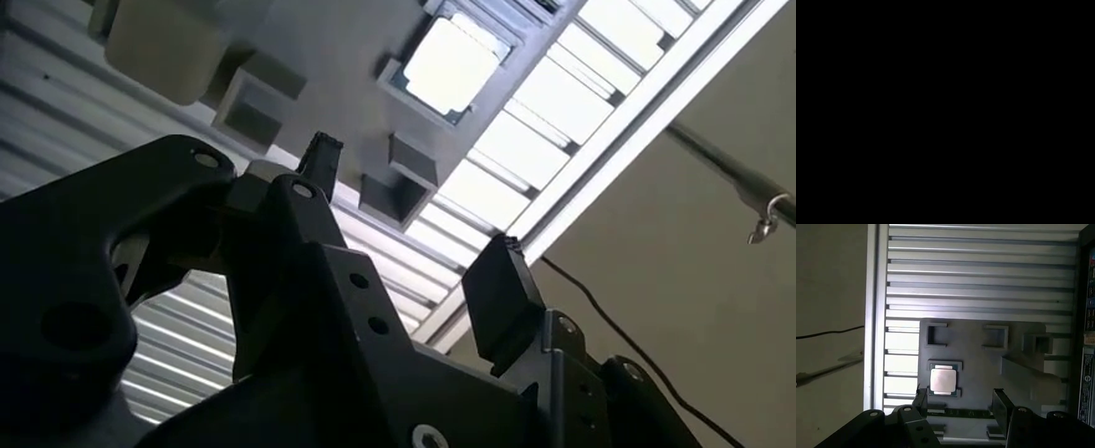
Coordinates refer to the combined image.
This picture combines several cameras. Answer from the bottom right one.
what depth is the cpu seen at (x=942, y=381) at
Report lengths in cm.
30.5
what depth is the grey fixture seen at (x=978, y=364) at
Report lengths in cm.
31.9
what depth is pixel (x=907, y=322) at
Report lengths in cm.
32.4
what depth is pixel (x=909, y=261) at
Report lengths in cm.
32.1
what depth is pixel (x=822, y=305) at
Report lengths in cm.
113.3
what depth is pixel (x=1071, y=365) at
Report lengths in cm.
31.4
